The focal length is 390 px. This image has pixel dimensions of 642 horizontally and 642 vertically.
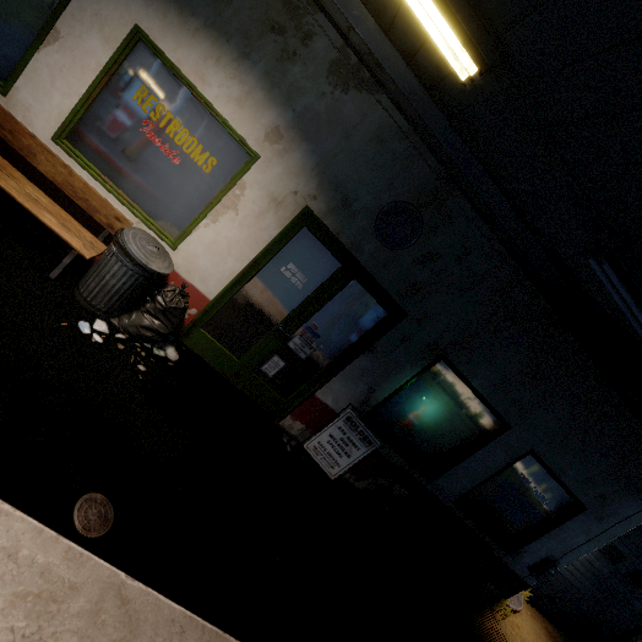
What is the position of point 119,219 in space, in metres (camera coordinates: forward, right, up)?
(4.70, -2.36, 1.19)

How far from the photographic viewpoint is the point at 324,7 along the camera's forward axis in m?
3.86

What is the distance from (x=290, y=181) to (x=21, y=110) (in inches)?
119

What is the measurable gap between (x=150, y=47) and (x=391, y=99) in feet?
8.56

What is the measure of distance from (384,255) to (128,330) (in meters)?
3.24

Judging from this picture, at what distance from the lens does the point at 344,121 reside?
4410 mm

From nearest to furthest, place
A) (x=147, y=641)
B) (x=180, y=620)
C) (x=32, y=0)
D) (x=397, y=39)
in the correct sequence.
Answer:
(x=147, y=641)
(x=180, y=620)
(x=397, y=39)
(x=32, y=0)

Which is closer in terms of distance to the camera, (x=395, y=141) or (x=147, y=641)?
(x=147, y=641)

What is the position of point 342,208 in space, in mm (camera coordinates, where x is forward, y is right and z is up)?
(4759, 266, 1362)

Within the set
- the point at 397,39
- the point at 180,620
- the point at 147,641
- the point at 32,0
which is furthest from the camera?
the point at 32,0

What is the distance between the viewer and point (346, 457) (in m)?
5.58

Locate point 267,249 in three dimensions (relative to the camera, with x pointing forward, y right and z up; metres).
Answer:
(4.95, -0.66, 0.90)

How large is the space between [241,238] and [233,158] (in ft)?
3.01

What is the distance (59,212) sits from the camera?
15.0 ft

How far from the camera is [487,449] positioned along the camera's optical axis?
6046 mm

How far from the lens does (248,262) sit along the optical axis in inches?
198

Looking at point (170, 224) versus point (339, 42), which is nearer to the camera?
point (339, 42)

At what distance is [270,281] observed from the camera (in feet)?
17.1

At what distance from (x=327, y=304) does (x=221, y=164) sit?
84.7 inches

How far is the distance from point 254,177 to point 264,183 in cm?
13

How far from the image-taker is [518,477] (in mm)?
6314

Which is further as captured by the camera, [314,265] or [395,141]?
[314,265]

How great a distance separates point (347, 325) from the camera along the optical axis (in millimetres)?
5424
